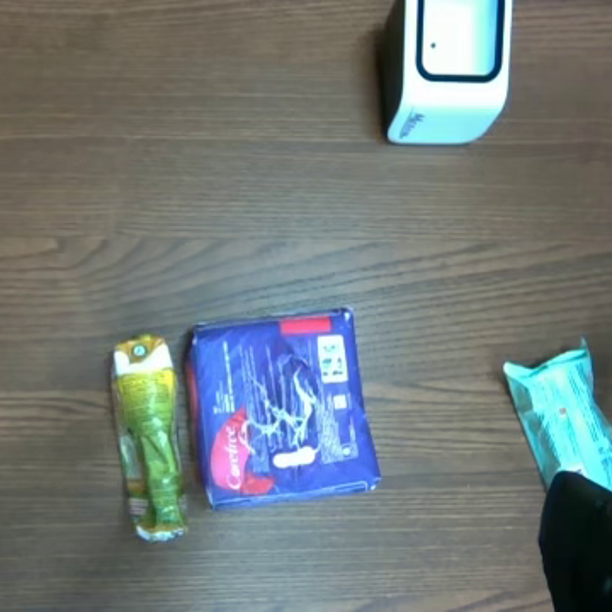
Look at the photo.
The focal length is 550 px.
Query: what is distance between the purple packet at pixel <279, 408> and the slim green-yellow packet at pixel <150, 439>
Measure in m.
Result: 0.090 m
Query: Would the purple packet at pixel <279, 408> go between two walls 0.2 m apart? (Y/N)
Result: Y
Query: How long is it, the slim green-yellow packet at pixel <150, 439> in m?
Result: 0.138 m
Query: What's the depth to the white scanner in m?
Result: 0.436 m
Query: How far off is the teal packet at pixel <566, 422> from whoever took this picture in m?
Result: 0.425 m
